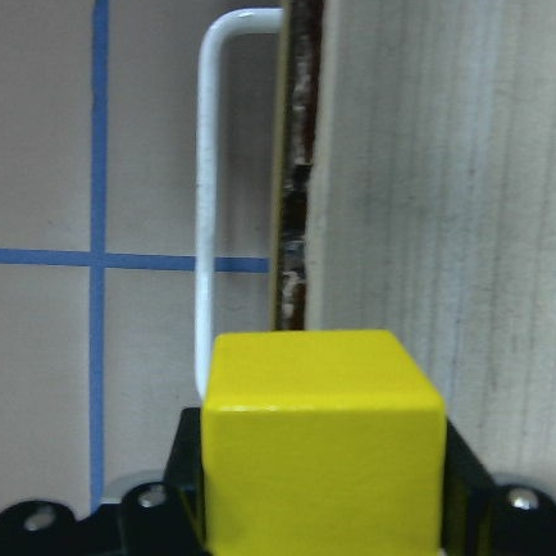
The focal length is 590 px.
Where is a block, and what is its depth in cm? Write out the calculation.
Pixel: (324, 424)
Edge pixels: (203, 443), (443, 443)
Size in pixels = 443 - 203 = 240 px
Physical size ~ 4.8 cm
Distance = focal length * physical size / size in pixels = 590 * 4.8 / 240 = 11.8 cm
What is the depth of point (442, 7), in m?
0.261
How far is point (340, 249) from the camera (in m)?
0.281
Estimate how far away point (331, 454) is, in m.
0.118
